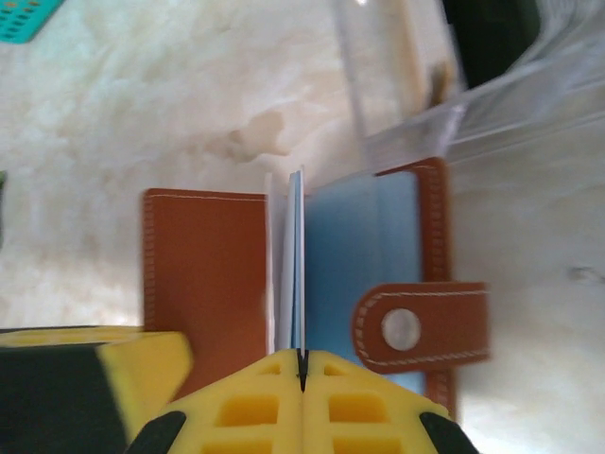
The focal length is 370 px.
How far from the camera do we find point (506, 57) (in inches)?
3.78

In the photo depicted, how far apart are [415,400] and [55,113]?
395 mm

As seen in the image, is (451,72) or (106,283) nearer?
(451,72)

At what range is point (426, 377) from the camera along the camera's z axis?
0.129 metres

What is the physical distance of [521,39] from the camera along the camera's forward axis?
0.091 m

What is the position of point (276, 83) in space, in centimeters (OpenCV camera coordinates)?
(-1.4, -8.0, 20.2)

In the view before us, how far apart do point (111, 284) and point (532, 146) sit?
0.276 metres

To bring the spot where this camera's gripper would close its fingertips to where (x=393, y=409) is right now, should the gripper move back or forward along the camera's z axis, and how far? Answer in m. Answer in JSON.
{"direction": "back", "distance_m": 0.029}

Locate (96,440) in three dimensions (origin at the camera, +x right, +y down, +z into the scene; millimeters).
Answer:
(-63, 64, 112)

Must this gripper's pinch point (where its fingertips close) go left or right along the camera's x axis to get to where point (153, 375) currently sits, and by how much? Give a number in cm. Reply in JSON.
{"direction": "left", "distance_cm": 5.3}

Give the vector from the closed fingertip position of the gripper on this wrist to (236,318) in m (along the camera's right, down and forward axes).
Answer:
(-0.029, 0.002, 0.065)

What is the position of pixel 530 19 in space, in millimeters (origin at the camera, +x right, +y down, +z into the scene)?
(53, -49, 86)

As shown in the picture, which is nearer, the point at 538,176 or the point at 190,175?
the point at 538,176

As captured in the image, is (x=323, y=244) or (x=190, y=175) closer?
(x=323, y=244)

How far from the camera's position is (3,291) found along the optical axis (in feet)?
1.241

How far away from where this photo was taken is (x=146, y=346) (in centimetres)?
13.0

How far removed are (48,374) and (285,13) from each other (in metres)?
0.197

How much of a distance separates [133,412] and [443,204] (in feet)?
0.404

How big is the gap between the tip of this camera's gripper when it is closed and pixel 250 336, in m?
0.072

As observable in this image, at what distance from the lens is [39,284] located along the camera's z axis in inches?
13.30

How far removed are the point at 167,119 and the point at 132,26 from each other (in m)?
0.093

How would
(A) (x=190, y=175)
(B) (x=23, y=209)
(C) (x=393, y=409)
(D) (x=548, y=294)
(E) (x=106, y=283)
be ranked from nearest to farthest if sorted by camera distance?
(C) (x=393, y=409), (D) (x=548, y=294), (A) (x=190, y=175), (E) (x=106, y=283), (B) (x=23, y=209)

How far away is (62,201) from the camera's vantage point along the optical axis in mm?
322

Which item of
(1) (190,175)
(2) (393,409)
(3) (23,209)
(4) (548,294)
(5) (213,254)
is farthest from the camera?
(3) (23,209)

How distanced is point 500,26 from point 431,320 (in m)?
0.082

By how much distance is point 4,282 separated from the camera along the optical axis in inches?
14.89

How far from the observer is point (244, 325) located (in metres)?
0.160
